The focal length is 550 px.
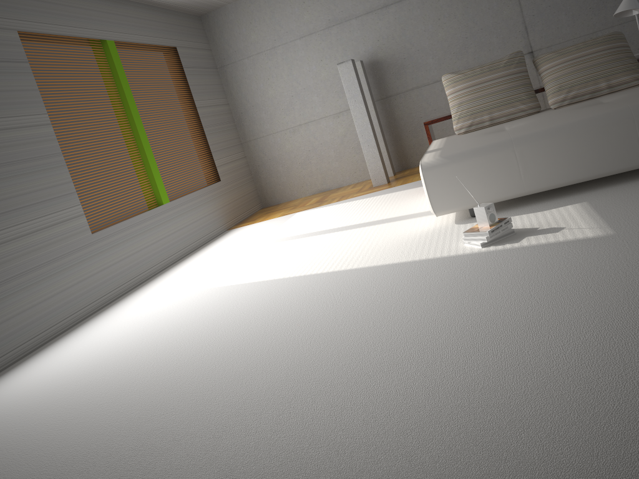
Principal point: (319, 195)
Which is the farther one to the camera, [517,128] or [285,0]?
[285,0]

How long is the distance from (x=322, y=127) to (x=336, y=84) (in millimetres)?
673

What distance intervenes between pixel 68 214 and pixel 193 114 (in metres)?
3.36

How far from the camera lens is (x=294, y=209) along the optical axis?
7.63 meters

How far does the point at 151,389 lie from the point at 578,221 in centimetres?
258

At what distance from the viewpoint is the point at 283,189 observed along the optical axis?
8731 mm

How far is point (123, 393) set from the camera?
9.28 ft

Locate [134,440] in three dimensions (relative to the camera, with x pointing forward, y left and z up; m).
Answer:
(2.28, 0.76, -1.01)

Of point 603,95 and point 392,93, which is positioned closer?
point 603,95

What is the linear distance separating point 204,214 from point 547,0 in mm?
5270

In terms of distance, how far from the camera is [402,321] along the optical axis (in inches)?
104

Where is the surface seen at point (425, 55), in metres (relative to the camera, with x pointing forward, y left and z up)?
(7.76, -1.49, 1.97)

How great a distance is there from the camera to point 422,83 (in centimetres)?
785

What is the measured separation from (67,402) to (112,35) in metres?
4.50

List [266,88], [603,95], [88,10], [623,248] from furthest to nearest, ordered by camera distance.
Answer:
[266,88] > [88,10] > [603,95] > [623,248]

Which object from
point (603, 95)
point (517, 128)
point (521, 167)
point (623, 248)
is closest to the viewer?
point (623, 248)

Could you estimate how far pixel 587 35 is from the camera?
23.5ft

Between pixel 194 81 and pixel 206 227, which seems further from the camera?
pixel 194 81

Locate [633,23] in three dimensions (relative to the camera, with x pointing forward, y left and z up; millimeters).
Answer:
(7010, -3993, 2187)

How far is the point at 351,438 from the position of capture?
181 cm

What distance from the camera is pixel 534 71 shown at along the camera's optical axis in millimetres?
7431

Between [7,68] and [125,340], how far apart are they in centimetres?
264

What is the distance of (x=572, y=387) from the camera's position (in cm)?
172
